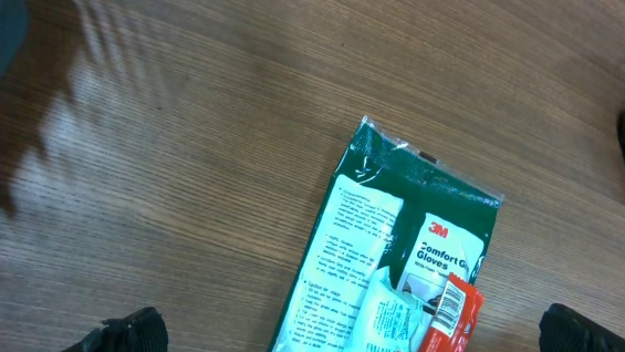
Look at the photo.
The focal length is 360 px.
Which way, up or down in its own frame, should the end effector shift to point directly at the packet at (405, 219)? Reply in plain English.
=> In the gripper's own frame, pointing straight at the packet at (405, 219) requires the gripper to move down.
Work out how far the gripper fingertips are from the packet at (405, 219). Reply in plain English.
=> The gap between the jaw tips and the packet at (405, 219) is about 17 cm.
